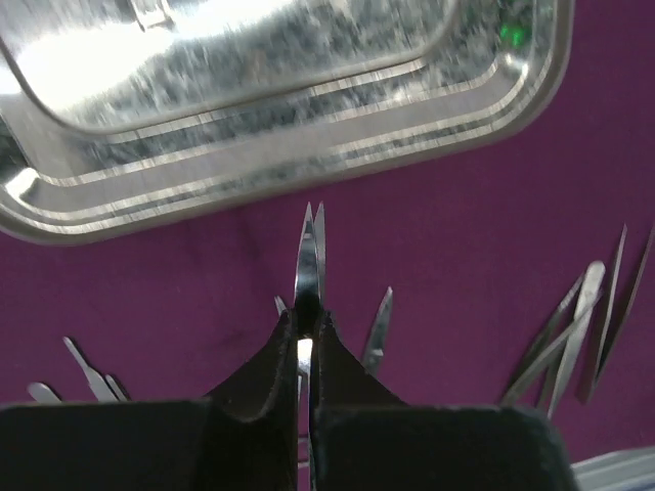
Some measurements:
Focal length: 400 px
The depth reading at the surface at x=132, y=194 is 17.2 centimetres.
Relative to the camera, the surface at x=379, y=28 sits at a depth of 15.4 centimetres.
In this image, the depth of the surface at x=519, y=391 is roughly 26.1 centimetres.
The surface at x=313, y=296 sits 13.7 centimetres from the camera.
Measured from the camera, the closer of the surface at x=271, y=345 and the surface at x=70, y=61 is the surface at x=271, y=345.
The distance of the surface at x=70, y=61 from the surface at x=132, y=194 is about 5.4 centimetres.
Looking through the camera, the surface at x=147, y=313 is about 20.3 centimetres away.
